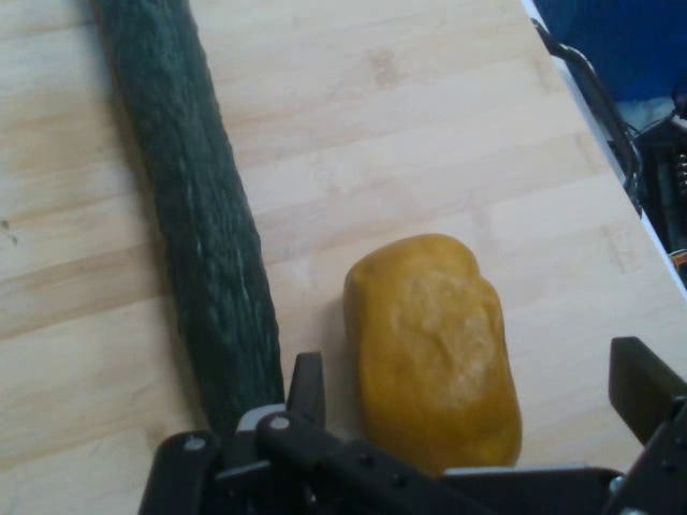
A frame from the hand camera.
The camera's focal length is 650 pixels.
1. What's the straight distance from the long dark green cucumber near (x=199, y=225) over to the yellow-brown potato near (x=435, y=349)?
0.097 meters
2. When you look at this photo, can you tell me which of the two, pixel (x=474, y=405) or pixel (x=131, y=281), is positioned farther away from the camera that took it?
pixel (x=131, y=281)
3. Does the yellow-brown potato near (x=435, y=349) or pixel (x=525, y=182) sit farther from the camera?
pixel (x=525, y=182)
4. Depth reading at the long dark green cucumber near (x=199, y=225)?
0.239 meters
5. Which of pixel (x=254, y=467) and pixel (x=231, y=333) is at the greater distance from the camera?
pixel (x=231, y=333)
